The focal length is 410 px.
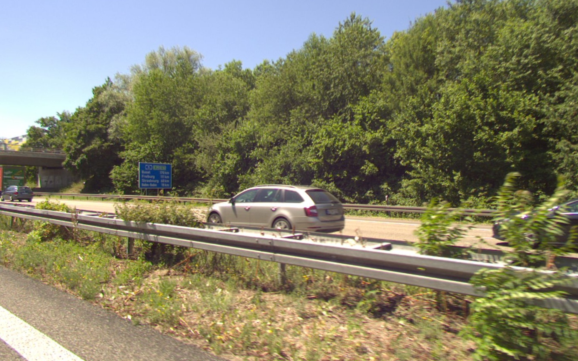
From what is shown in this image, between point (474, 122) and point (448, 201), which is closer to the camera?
point (448, 201)

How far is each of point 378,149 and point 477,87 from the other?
739cm

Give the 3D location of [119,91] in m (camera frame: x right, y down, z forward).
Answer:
(-27.69, -14.13, 66.12)

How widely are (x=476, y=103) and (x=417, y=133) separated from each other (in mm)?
3834

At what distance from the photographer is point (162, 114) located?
50.2 metres

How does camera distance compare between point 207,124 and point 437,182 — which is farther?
point 207,124

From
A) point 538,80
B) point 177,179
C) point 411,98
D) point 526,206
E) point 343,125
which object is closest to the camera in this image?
point 526,206

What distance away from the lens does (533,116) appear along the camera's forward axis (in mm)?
24738

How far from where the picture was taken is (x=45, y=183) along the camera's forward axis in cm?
7593

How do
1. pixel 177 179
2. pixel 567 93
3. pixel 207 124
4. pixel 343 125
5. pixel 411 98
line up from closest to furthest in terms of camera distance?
pixel 567 93
pixel 411 98
pixel 343 125
pixel 207 124
pixel 177 179

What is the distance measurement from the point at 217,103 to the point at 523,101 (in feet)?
101

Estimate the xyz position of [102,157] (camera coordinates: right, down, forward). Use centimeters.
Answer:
(-2942, -363, 6419)

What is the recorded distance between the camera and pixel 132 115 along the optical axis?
53621mm

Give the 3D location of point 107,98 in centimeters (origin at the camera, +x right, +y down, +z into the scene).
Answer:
(-2776, -1220, 6208)

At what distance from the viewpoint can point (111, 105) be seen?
65.0 m

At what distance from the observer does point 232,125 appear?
46.2 metres

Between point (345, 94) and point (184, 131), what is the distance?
22455mm

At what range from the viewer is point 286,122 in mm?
37174

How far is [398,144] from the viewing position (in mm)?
27196

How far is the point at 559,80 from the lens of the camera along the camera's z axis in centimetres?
2292

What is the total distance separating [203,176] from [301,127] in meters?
16.3

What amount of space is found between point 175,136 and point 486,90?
37.0m
